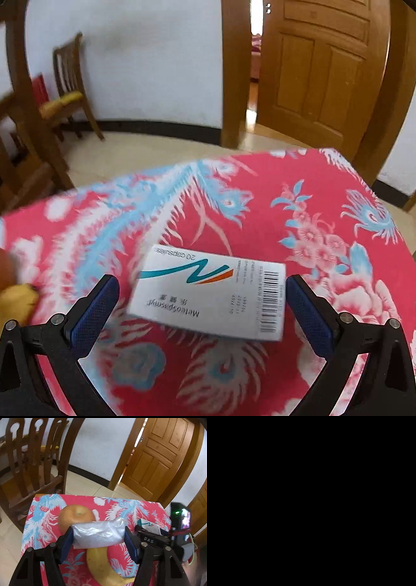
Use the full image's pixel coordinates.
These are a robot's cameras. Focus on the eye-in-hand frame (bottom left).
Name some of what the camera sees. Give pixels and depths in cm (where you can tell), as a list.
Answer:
- banana [105,566]: 11.6 cm
- clear plastic bag [98,533]
- apple [76,517]: 13.7 cm
- red flowered tablecloth [46,519]: 17.2 cm

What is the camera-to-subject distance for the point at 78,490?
1.148 meters

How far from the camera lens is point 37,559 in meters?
0.050

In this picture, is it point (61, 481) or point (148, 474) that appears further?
point (148, 474)

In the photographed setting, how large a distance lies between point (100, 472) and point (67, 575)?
1318 millimetres

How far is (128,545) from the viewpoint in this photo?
90 millimetres

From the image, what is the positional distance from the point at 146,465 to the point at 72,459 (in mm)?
1268

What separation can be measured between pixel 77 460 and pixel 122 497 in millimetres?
953

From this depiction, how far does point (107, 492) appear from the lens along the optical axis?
4.334 feet

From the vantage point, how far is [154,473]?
123.3 cm

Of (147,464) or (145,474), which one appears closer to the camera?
(147,464)

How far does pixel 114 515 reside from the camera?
25.3 cm

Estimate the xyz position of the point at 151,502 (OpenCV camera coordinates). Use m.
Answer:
(0.239, 0.003, 0.387)

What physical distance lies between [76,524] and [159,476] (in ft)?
5.015

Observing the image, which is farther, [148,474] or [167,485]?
[148,474]

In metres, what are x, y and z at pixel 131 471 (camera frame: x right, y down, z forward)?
(0.524, -0.562, 1.476)

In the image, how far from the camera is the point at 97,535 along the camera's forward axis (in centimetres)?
9.9

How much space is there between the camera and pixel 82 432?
95.0 cm
